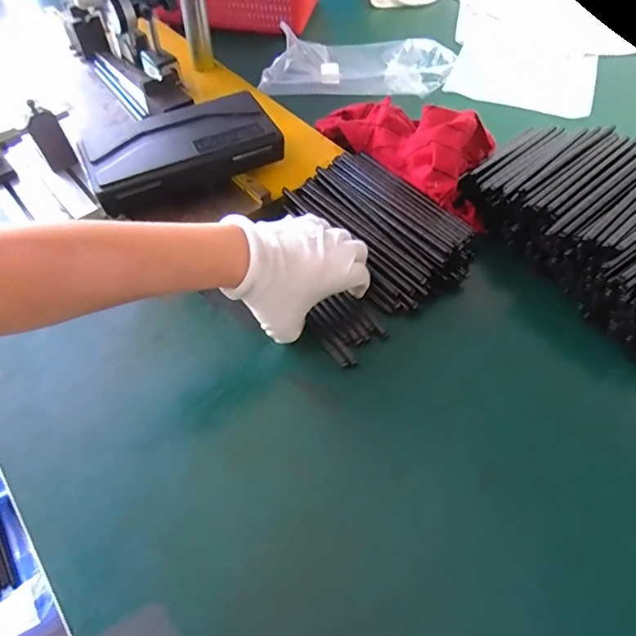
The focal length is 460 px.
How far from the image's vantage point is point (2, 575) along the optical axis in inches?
35.54

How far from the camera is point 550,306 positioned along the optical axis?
1.603ft

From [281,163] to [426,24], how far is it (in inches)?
20.30

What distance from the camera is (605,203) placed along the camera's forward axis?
0.417 meters

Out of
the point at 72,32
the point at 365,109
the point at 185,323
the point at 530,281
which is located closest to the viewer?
the point at 185,323

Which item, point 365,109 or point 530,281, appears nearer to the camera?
point 530,281

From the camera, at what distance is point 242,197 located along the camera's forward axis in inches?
20.66

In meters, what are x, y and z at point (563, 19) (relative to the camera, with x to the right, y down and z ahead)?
(0.422, -0.513, 0.797)

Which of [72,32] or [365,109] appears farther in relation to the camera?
[72,32]

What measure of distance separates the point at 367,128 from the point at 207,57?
0.273 m

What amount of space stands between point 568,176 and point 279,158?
0.957 ft

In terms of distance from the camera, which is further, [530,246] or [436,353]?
[436,353]

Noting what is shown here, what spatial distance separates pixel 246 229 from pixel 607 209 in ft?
1.045

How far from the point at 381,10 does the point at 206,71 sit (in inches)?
13.55

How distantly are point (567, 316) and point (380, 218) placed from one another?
0.220m

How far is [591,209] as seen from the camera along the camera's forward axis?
417 millimetres

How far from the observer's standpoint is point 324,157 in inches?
20.88

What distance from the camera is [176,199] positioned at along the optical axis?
492 millimetres

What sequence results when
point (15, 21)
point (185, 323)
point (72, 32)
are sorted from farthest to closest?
point (15, 21) > point (72, 32) > point (185, 323)

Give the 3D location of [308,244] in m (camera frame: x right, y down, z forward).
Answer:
(-0.008, -0.060, 0.379)

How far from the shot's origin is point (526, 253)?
45.3 centimetres

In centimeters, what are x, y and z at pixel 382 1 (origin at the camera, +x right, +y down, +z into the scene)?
(10.8, -52.6, 77.2)

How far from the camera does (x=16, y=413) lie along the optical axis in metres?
0.375
